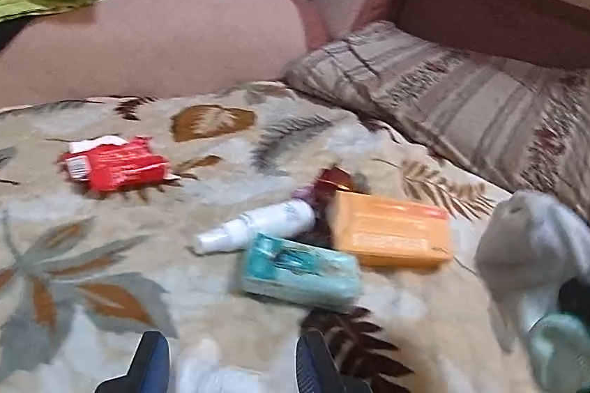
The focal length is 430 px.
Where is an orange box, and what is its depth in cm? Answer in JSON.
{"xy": [395, 229], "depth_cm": 31.4}
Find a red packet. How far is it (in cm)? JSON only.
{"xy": [116, 166], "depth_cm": 34.8}
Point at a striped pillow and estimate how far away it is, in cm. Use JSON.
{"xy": [516, 118], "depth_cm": 54.9}
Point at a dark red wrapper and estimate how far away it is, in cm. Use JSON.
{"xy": [329, 178], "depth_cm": 33.7}
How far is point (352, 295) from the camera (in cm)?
26.4
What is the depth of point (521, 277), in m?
0.158
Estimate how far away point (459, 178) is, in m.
0.515
